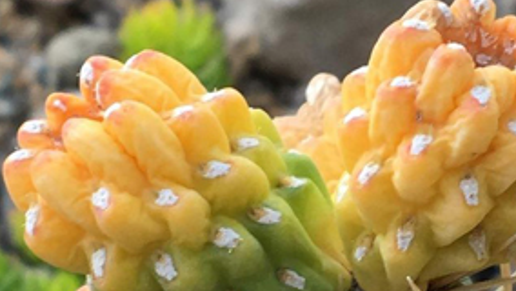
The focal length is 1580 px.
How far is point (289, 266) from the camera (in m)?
0.146
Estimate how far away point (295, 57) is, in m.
0.341
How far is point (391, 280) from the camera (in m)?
0.147
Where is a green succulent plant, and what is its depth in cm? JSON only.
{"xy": [178, 37], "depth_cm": 28.7}
